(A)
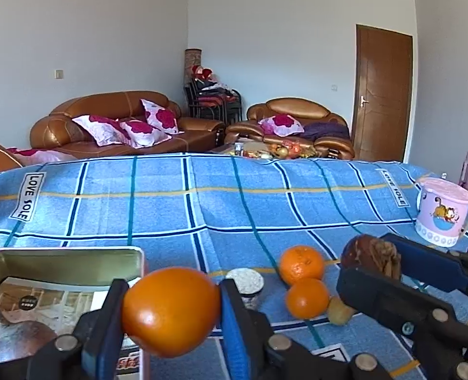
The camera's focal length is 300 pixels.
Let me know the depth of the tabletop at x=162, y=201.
0.39 m
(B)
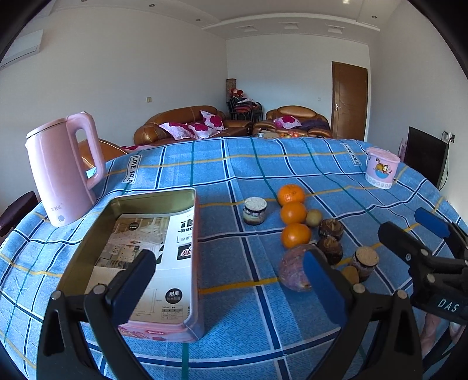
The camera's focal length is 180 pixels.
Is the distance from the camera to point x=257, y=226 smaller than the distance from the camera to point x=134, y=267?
no
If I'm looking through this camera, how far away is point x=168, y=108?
2.62 m
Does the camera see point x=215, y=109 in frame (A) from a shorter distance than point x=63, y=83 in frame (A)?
no
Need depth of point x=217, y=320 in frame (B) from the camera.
0.14 m
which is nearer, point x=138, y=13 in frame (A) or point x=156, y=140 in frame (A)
point x=156, y=140 in frame (A)
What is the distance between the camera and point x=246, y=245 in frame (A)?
0.33 m
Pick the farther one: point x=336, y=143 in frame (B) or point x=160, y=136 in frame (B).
point x=160, y=136 in frame (B)
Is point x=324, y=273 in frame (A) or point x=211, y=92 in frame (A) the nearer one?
point x=324, y=273 in frame (A)
